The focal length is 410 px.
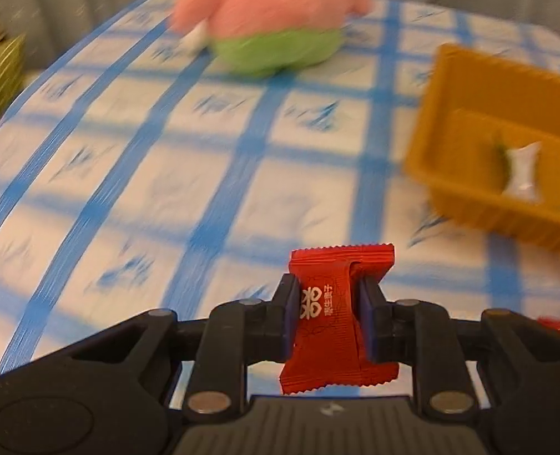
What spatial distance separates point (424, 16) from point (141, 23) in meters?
0.473

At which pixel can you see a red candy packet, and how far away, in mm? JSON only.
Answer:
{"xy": [337, 320], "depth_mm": 141}

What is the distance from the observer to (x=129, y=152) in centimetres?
40.2

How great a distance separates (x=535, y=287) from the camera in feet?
0.925

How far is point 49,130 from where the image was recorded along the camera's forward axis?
435 mm

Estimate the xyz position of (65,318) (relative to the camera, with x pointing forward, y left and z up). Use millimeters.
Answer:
(290, 169, -75)

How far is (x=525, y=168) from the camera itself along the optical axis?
32.5 cm

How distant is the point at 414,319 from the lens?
96 millimetres

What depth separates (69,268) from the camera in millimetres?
319

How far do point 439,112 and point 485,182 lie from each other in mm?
79

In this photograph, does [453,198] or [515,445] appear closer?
[515,445]

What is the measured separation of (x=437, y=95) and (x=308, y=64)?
194 millimetres

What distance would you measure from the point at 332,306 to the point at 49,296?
0.265m

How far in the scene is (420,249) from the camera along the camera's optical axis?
316 millimetres

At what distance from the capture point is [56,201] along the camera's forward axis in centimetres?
36.5

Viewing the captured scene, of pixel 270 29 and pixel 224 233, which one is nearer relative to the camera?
pixel 224 233

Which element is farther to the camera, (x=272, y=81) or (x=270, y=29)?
(x=272, y=81)

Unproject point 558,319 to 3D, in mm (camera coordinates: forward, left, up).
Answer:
(262, -210, -78)
